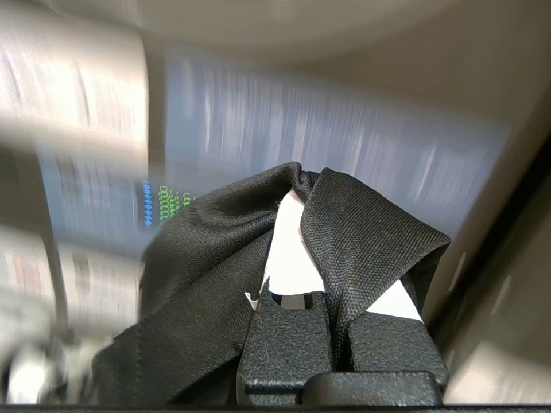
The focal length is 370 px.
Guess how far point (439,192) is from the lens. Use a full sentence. In this image, the depth of point (439,192) is roughly 325 mm.
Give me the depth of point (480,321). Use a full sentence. Point (480,321) has a depth from the camera of 414 mm.
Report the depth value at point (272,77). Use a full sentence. Point (272,77) appears at a camera distance of 289 mm.
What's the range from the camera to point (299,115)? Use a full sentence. Point (299,115) is at a depth of 302 mm.
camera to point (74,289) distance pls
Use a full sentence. Seen from the camera, point (74,289) lies at a depth of 449 mm.
